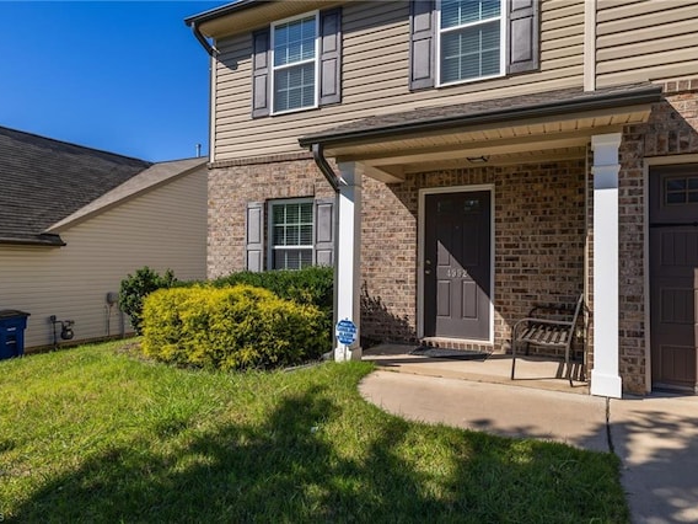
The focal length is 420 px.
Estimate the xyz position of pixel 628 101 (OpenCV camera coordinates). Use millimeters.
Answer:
(2359, -1354, 3544)

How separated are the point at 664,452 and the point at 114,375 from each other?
5.51 m

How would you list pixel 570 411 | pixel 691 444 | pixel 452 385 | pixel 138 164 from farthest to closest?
pixel 138 164 → pixel 452 385 → pixel 570 411 → pixel 691 444

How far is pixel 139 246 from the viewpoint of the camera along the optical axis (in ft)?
39.6

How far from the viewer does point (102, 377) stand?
16.8ft

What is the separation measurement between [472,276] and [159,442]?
449cm

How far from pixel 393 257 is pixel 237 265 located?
10.1 ft

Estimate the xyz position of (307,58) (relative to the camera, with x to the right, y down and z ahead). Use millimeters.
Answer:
(-706, -3485, 7146)

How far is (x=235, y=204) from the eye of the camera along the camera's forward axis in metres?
7.77

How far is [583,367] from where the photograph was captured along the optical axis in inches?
191

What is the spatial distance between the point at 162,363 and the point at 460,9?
21.0ft

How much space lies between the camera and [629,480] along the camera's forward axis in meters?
2.52

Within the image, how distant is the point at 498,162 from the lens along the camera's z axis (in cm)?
576

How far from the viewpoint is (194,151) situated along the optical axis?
73.5 ft

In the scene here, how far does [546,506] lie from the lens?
7.46 ft

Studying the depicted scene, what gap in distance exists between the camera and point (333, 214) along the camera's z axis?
6.83m

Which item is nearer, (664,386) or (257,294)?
(664,386)

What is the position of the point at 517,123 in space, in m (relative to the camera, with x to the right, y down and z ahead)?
(1.66, -1.36, 4.11)

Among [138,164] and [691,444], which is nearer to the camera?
[691,444]

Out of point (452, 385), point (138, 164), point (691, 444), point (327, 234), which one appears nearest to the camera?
point (691, 444)

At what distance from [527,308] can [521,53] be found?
334 cm

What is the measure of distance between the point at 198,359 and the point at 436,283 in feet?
11.5

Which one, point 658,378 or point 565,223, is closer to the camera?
point 658,378
